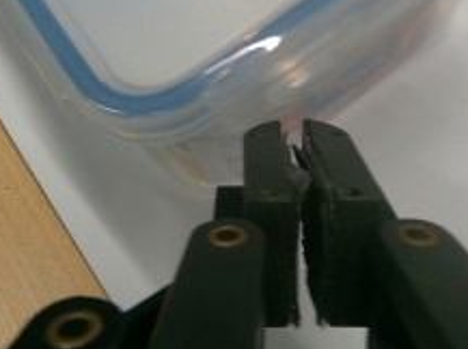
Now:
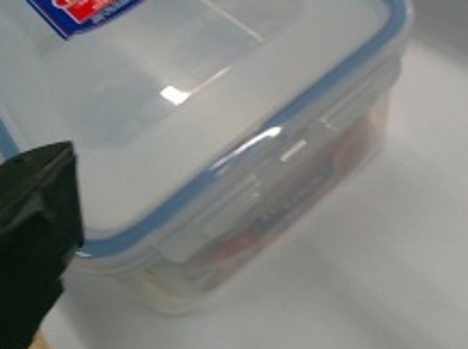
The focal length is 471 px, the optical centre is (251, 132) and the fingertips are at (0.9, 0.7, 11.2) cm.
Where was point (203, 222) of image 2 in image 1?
[265, 87]
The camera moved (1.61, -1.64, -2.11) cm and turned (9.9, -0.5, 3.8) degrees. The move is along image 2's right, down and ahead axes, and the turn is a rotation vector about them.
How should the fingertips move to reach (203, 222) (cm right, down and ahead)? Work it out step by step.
Match in image 1: (265, 87)
Lens distortion: small
With the camera's turn undone = (265, 87) rotated by (-9.9, 0.5, -3.8) degrees = (269, 168)
Parallax in x = 269 - 203 = 66 px
Pixels from centre = 269 - 251 = 18 px
Depth = (focal length * move right - pixels from centre * move ahead) / parallax = (471 * 1.61 - 18 * (-2.11)) / 66 = (758.31 - (-37.98)) / 66 = 796.29 / 66 = 12.1 cm
Right of the camera = (x - centre x) * depth / focal length = (203 - 251) * 12.1 / 471 = -1.2 cm
Down from the camera = (y - centre y) * depth / focal length = (222 - 132) * 12.1 / 471 = 2.3 cm
Offset = (right, down, depth) - fingertips = (-1.2, 2.3, 12.1) - (0.9, 0.7, 11.2) = (-2.1, 1.6, 0.9) cm
Between the fingers? no
